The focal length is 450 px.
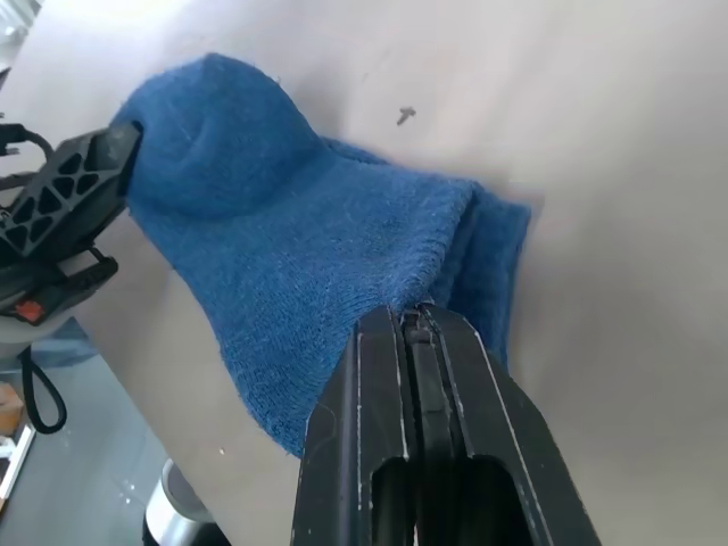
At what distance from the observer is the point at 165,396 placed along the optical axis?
0.216m

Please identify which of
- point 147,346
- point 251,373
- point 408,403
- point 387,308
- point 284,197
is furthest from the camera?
point 147,346

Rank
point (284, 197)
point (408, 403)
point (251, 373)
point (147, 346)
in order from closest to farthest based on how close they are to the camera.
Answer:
point (408, 403), point (251, 373), point (284, 197), point (147, 346)

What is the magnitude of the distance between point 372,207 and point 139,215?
0.314ft

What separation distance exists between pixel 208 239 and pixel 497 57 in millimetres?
124

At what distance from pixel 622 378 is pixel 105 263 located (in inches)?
8.06

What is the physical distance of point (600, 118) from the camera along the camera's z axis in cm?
13.7

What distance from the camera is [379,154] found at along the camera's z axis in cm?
18.0

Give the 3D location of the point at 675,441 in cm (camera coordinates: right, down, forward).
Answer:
(7.8, 4.2, 10.9)

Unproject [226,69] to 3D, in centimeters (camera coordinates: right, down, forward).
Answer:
(-4.7, -7.3, 16.0)

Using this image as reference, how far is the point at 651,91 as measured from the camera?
5.16 inches

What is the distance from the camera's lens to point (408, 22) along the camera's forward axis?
189 mm

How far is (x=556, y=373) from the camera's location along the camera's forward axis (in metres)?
0.126

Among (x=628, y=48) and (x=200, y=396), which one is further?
(x=200, y=396)

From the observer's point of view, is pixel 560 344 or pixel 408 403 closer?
pixel 408 403

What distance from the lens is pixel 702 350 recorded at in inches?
4.34

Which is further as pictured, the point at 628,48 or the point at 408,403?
the point at 628,48

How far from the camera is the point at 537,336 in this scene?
13.1cm

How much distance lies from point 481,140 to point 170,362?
0.575 ft

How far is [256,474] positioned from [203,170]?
0.391 feet

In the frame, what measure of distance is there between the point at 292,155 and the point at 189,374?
11.7cm

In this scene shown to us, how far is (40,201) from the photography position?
178 mm

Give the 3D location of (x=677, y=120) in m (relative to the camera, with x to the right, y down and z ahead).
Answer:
(0.090, -0.043, 0.125)
